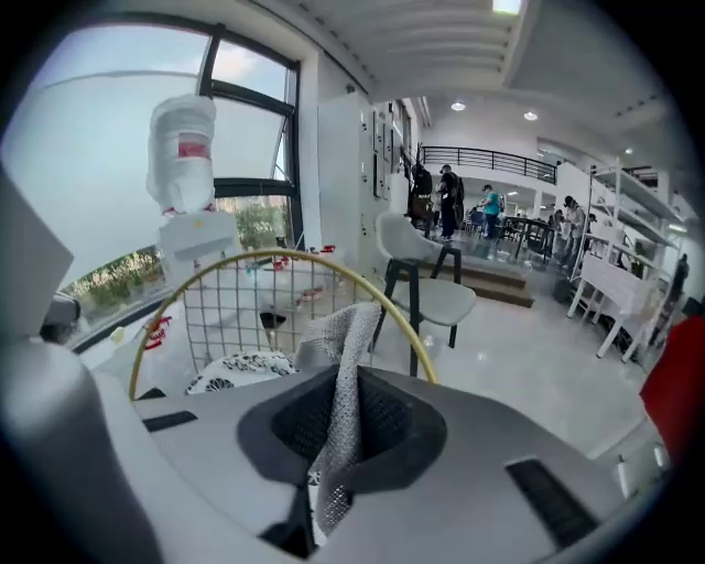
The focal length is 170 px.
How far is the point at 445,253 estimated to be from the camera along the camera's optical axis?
892 millimetres

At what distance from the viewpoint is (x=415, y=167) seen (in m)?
2.244

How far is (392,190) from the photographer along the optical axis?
72.09 inches

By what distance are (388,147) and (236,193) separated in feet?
5.340

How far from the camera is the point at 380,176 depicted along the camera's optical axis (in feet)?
4.900

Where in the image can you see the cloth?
[344,354]

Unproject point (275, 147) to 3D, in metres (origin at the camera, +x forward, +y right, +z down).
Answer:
(1.268, -0.711, -1.360)

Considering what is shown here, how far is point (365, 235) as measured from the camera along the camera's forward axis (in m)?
1.483

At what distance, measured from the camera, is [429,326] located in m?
1.201

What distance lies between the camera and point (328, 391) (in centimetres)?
8.8

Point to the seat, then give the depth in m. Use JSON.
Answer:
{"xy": [234, 370], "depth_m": 0.274}

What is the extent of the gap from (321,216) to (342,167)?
47.9 cm

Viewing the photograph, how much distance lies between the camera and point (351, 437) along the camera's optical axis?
0.081m

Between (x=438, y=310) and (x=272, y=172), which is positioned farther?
(x=272, y=172)

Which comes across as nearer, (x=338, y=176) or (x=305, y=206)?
(x=338, y=176)

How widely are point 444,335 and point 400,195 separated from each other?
181.6 centimetres

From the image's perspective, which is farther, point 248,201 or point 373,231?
point 373,231

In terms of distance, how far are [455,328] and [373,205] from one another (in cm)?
128.2

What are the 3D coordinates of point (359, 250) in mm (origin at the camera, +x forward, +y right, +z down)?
(1456, 95, -317)
